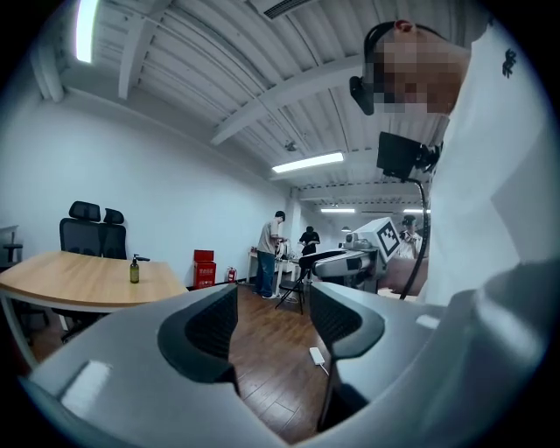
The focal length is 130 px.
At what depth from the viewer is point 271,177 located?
2.69 meters

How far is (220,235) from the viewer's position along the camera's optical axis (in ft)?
6.36

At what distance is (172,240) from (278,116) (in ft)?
6.66

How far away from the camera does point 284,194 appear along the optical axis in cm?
325.7

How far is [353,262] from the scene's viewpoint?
0.627ft

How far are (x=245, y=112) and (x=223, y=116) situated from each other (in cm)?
47.2

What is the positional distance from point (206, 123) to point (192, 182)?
900mm

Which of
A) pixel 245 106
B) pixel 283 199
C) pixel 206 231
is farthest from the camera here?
pixel 283 199

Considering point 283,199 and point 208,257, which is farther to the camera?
point 283,199

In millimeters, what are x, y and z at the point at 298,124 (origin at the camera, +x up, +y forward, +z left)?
(1302, 1496, -261)

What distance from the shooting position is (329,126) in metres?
1.44

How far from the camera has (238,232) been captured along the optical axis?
7.266 ft

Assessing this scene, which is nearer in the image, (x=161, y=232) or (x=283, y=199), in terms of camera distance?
(x=161, y=232)

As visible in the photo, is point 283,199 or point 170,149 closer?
point 170,149

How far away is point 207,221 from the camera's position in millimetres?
1761

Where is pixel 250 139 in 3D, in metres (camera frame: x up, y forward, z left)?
(1.338, 1.879, 0.451)

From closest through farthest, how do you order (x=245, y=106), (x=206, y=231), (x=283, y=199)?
(x=245, y=106), (x=206, y=231), (x=283, y=199)

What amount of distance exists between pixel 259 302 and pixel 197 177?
6.279 ft

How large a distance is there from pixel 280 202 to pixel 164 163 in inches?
94.40

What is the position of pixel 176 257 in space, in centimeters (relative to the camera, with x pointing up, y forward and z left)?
(-44.2, 141.2, 131.1)

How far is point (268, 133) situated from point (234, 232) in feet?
5.42

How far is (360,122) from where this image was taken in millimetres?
1250

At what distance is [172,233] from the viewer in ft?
4.50
